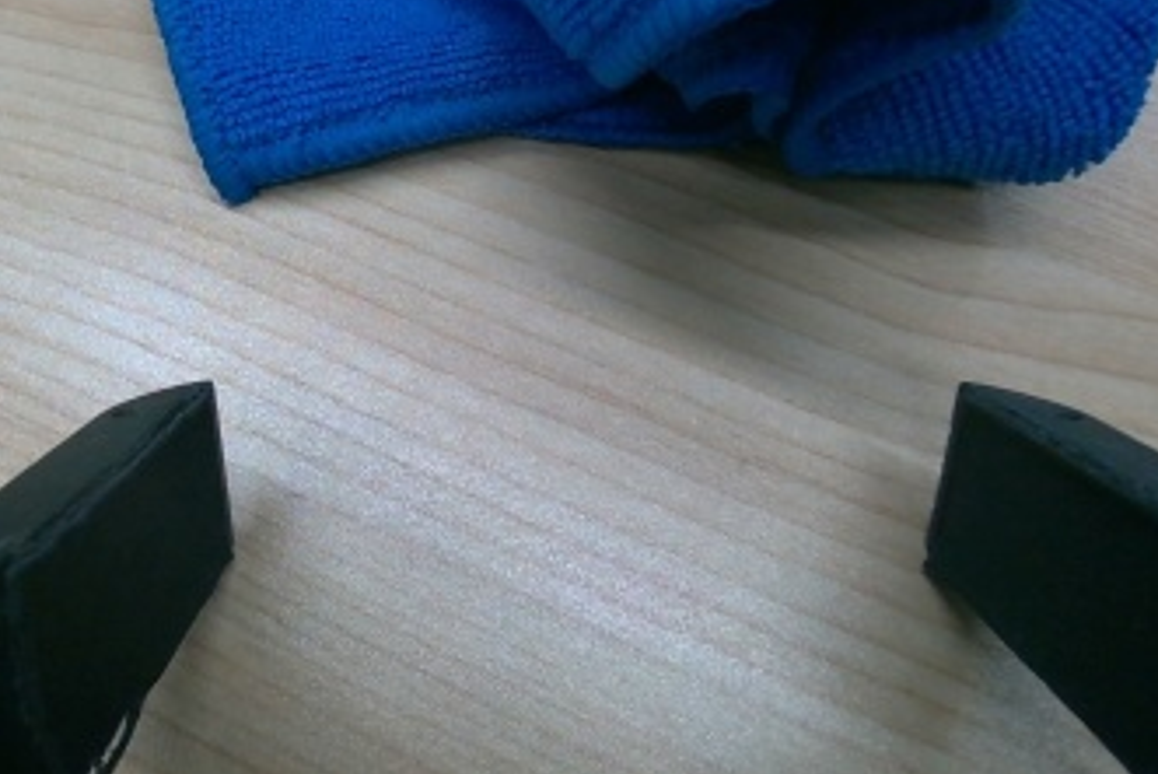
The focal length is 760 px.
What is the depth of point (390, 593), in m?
0.13
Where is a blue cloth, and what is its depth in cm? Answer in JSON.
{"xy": [897, 57], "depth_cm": 11.1}
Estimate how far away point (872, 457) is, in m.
0.14
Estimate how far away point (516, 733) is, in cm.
12.0
